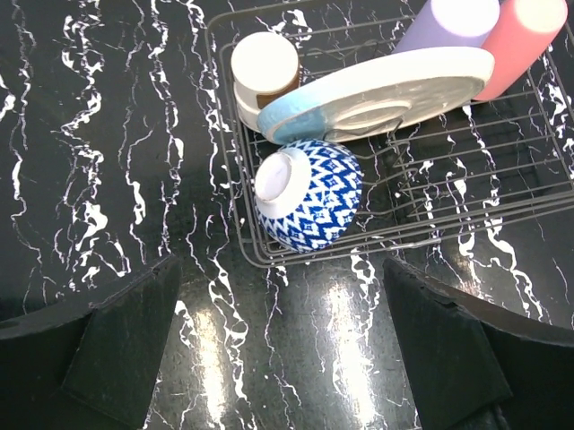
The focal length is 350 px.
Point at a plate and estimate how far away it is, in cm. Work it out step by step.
Pixel: (397, 93)
Edges: (260, 129), (493, 63)
Apparent size = √((493 - 260)² + (129 - 63)²) = 242 px
Real size ≈ 18.5 cm
Distance from the camera = focal length · real size / apparent size = 350 · 18.5 / 242 = 26.8 cm
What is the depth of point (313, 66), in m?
0.455
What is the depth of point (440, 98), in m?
0.309
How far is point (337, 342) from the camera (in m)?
0.387
